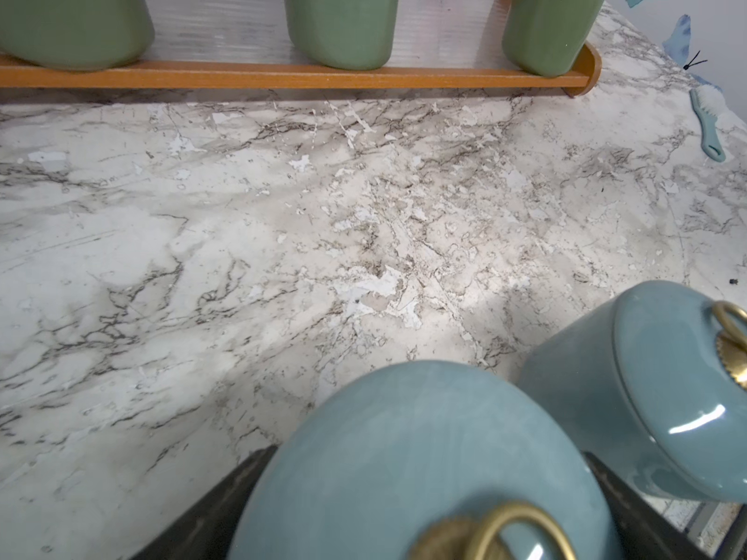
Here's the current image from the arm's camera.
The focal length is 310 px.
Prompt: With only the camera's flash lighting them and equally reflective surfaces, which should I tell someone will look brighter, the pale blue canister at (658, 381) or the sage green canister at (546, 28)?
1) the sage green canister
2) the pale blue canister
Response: 2)

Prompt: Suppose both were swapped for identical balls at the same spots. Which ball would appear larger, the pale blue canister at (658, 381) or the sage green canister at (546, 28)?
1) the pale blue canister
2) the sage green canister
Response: 1)

